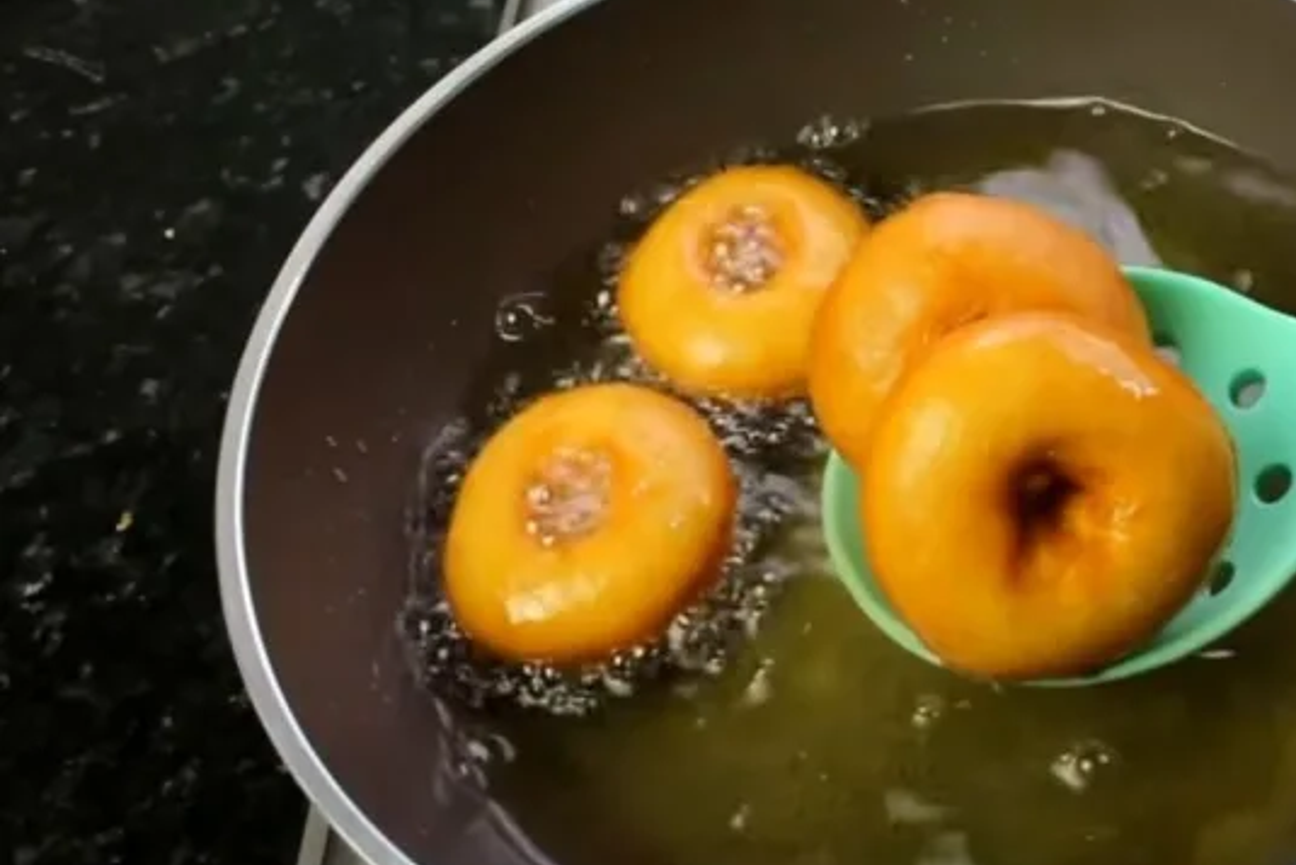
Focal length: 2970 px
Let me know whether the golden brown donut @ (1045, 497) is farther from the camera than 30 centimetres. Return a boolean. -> true
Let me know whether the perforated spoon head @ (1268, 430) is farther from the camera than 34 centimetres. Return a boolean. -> true
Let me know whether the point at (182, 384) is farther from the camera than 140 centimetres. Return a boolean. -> false
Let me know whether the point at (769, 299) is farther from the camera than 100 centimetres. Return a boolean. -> false
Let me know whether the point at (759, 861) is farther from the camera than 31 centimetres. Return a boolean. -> true
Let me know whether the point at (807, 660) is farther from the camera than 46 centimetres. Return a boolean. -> true
